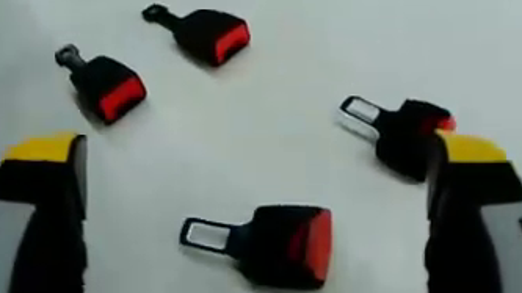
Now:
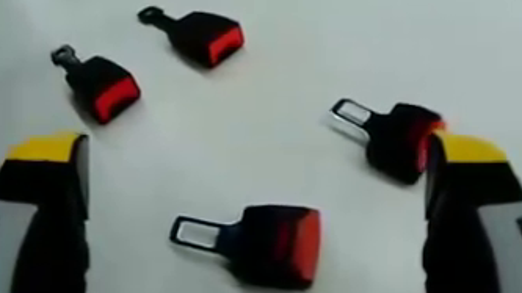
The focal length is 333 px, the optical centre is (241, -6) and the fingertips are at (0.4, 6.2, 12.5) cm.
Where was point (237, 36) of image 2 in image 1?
[243, 34]
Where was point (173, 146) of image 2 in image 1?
[180, 145]
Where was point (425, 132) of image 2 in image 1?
[433, 130]
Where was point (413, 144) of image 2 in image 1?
[423, 141]
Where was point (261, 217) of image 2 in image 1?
[272, 217]
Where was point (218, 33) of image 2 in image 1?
[224, 31]
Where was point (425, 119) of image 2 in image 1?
[435, 116]
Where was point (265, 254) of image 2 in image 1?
[278, 256]
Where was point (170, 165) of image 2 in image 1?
[177, 164]
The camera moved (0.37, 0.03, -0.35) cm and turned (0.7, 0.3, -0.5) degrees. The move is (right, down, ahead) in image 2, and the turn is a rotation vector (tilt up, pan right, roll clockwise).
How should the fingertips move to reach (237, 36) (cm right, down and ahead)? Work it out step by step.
In image 1: (243, 34)
Lens distortion: small
Corrected for the turn = (243, 34) rotated by (-0.7, -0.3, 0.5) degrees = (241, 38)
Parallax in x = 241 − 237 = 4 px, too small to triangulate
Estimated depth ≈ 32.1 cm
Right of the camera = (x − centre x) × depth / focal length = (237 − 241) × 32.1 / 333 = -0.4 cm
Down from the camera = (y − centre y) × depth / focal length = (36 − (-6)) × 32.1 / 333 = 4.0 cm
From the fingertips = (right, down, depth) − fingertips = (-0.4, 4.0, 32.1) − (0.4, 6.2, 12.5) = (-0.8, -2.2, 19.6) cm
If I closed now, would that point be between the fingertips? no
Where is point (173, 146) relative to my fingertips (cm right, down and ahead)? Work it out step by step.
In image 1: (180, 145)
Lens distortion: too large to triangulate
Estimated depth ≈ 23.2 cm
Right of the camera ≈ -5.3 cm
Down from the camera ≈ 11.7 cm
From the fingertips = (right, down, depth) − fingertips = (-5.3, 11.7, 23.2) − (0.4, 6.2, 12.5) = (-5.7, 5.5, 10.7) cm
If I closed now, would that point be between the fingertips? no
